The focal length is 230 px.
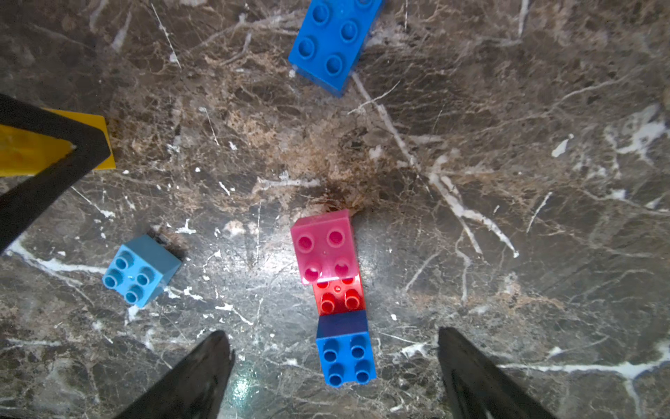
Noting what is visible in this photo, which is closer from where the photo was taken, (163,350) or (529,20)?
(529,20)

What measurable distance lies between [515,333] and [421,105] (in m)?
0.170

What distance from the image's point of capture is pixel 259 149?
15.4 cm

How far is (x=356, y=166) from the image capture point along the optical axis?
15.4 centimetres

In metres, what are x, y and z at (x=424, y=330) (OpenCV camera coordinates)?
(0.069, 0.086, 0.177)

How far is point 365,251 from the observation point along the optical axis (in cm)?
16.6

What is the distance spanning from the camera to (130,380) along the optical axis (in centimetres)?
20.2

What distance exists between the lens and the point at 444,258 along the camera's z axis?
6.47 inches

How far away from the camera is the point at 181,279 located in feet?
0.583

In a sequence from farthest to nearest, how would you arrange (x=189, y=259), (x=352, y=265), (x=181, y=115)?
(x=189, y=259) > (x=181, y=115) > (x=352, y=265)

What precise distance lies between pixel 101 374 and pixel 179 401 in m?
0.222

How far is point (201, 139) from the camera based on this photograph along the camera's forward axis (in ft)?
0.507

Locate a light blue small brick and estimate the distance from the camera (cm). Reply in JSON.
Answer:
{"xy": [139, 270], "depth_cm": 15.4}

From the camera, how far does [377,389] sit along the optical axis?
0.192 metres

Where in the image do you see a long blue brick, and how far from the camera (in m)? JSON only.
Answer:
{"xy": [333, 39], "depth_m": 0.121}

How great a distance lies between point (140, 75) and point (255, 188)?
96 millimetres

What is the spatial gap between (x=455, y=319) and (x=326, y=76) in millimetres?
178

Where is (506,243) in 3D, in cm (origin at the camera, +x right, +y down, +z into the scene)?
(11.8, 2.3, 16.0)

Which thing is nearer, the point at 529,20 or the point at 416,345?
the point at 529,20
